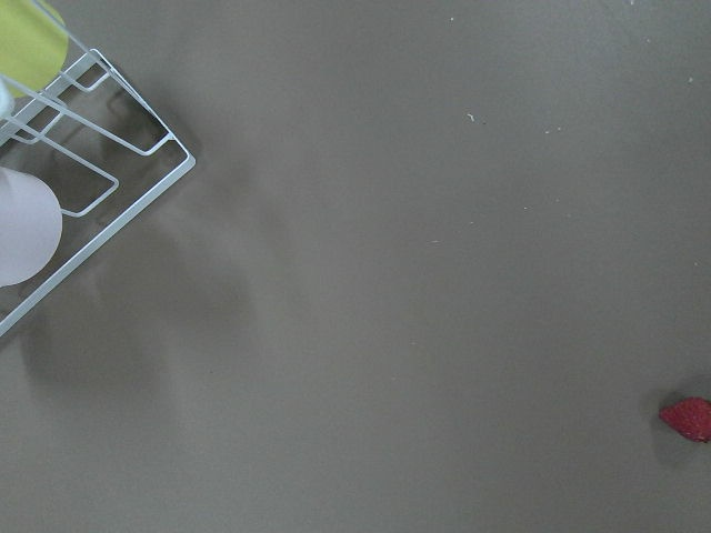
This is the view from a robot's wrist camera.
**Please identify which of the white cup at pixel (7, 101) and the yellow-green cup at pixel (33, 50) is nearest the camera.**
It's the white cup.

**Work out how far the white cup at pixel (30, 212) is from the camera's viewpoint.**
323 millimeters or so.

